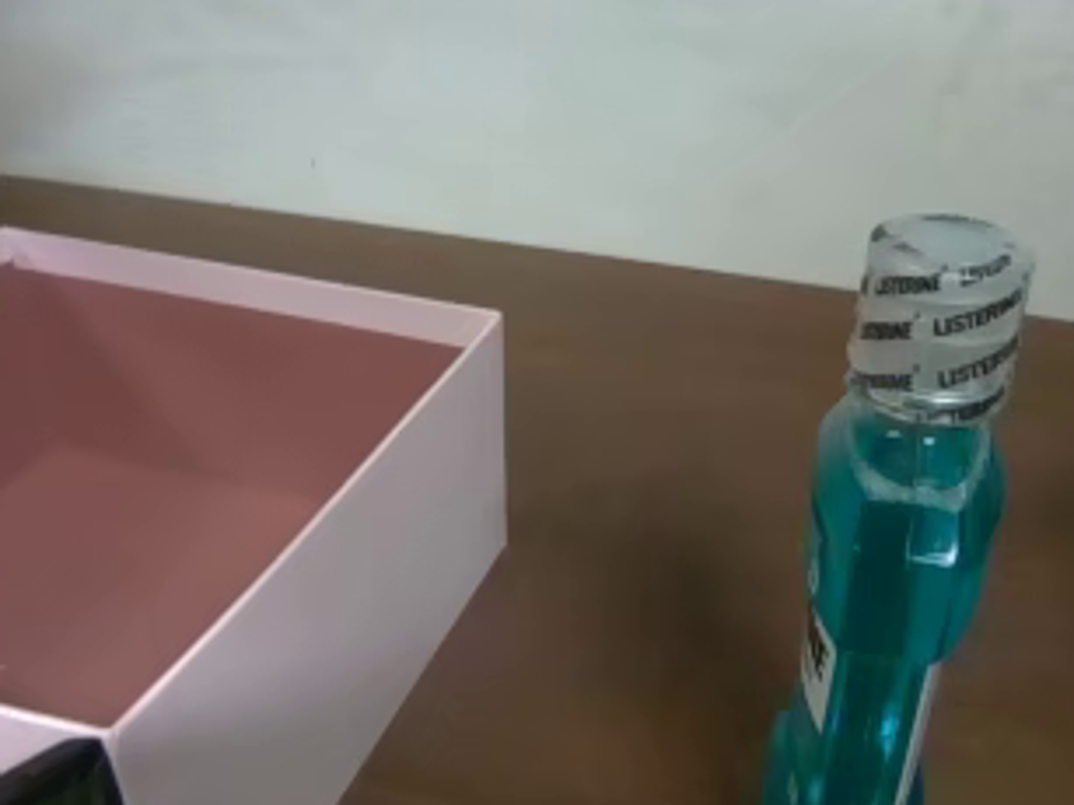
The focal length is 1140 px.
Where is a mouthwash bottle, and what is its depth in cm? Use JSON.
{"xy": [907, 495], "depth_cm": 21.2}
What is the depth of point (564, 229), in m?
0.649
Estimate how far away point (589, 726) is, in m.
0.337
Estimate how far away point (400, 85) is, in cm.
62.9
